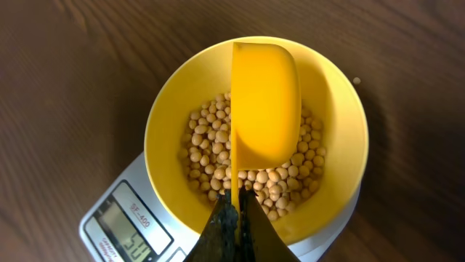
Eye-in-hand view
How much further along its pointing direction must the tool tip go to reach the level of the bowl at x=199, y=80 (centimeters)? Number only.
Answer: 8.8
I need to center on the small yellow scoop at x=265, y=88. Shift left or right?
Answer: right
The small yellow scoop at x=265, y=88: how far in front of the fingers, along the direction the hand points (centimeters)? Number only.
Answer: 1.9
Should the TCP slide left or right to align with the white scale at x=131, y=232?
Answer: left
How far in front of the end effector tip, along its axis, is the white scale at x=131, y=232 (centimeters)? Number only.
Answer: 6.3
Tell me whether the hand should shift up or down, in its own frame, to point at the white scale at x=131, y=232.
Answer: down
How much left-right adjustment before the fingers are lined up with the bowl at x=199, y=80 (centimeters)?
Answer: left by 2.1
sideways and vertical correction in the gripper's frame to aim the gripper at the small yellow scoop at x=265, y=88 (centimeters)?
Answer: right by 1.4, then up by 4.7
